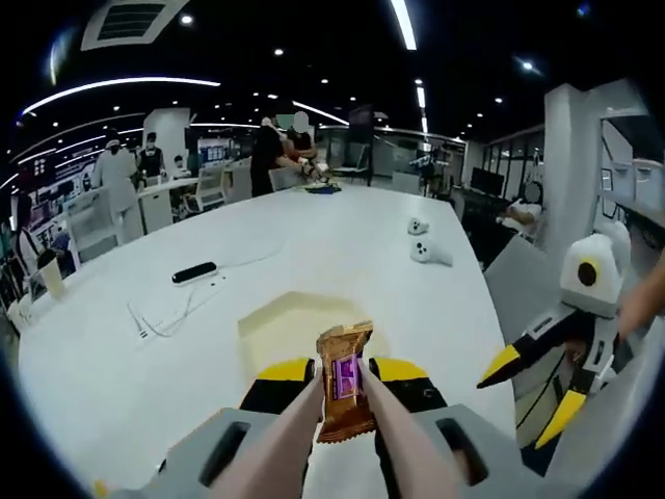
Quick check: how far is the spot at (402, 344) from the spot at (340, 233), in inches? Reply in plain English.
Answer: The real-world distance between the spot at (402, 344) and the spot at (340, 233) is approximately 19.3 in.
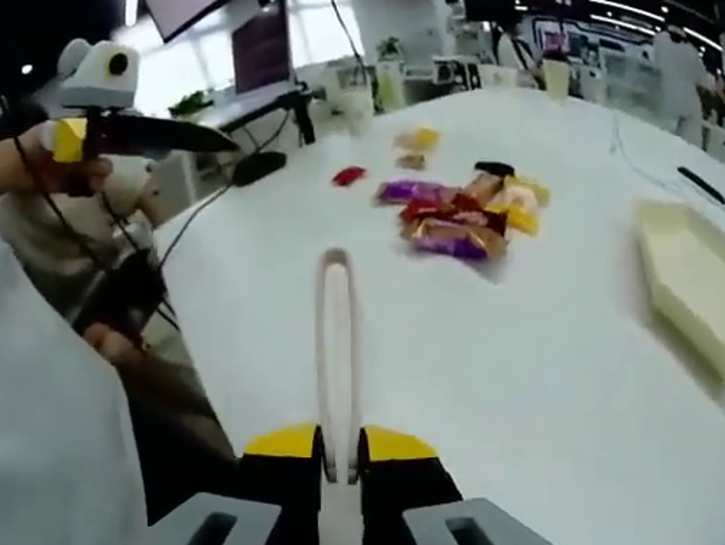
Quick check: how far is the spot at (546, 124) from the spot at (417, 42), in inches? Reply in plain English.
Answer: The real-world distance between the spot at (546, 124) and the spot at (417, 42) is approximately 187.3 in.
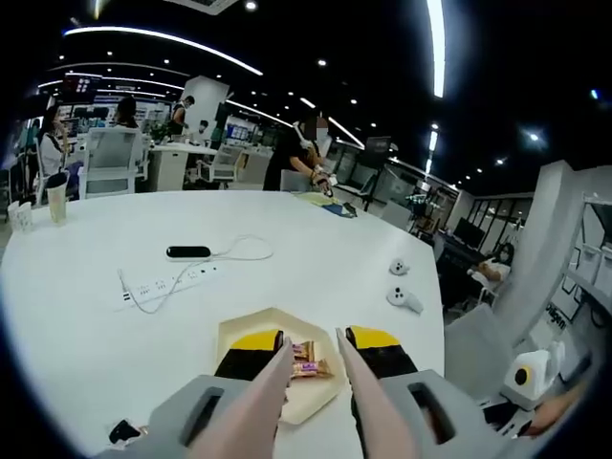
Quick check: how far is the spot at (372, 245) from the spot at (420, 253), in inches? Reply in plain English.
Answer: The real-world distance between the spot at (372, 245) and the spot at (420, 253) is approximately 18.2 in.
